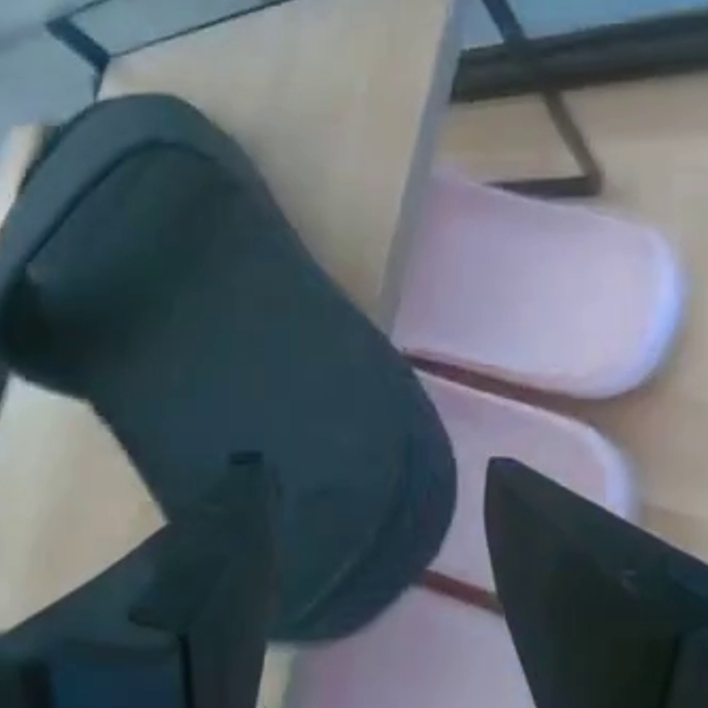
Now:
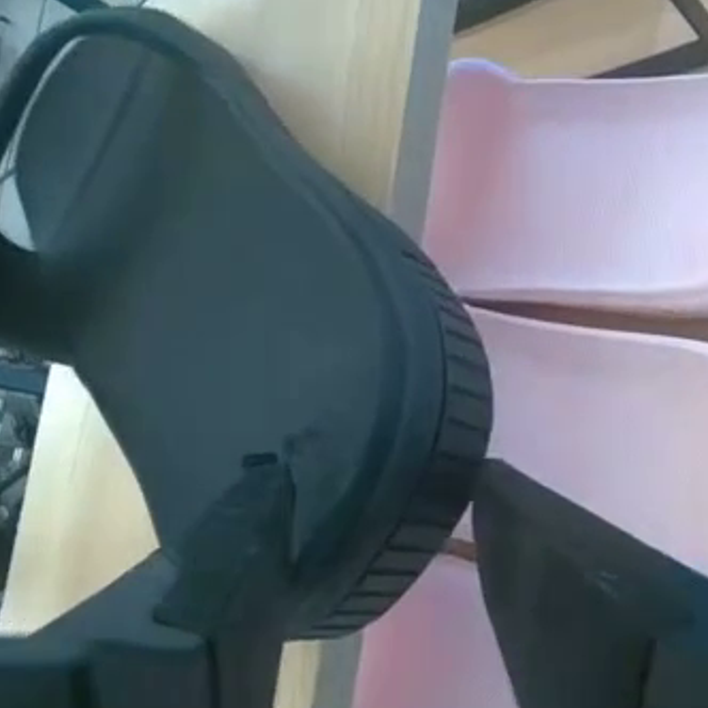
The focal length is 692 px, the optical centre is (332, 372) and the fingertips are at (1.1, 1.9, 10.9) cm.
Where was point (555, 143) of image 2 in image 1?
[467, 238]
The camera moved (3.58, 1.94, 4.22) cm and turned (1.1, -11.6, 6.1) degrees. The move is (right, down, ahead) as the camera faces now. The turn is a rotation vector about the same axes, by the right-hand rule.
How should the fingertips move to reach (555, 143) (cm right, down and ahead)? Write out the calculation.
In image 1: (467, 238)
Lens distortion: small
Without the rotation = (467, 238) rotated by (-1.1, 11.6, -6.1) degrees = (604, 222)
Shift in y = 222 - 143 = 79 px
Pixels from centre = 222 - 372 = -150 px
Depth = (focal length * move down - pixels from centre * move ahead) / shift = (692 * 1.94 - (-150) * 4.22) / 79 = (1342.48 - (-633)) / 79 = 1975.48 / 79 = 25.0 cm
Right of the camera = (x - centre x) * depth / focal length = (555 - 332) * 25.0 / 692 = 8.1 cm
Down from the camera = (y - centre y) * depth / focal length = (143 - 372) * 25.0 / 692 = -8.3 cm
From the fingertips = (right, down, depth) - fingertips = (8.1, -8.3, 25.0) - (1.1, 1.9, 10.9) = (7.0, -10.2, 14.1) cm
Between the fingers? no
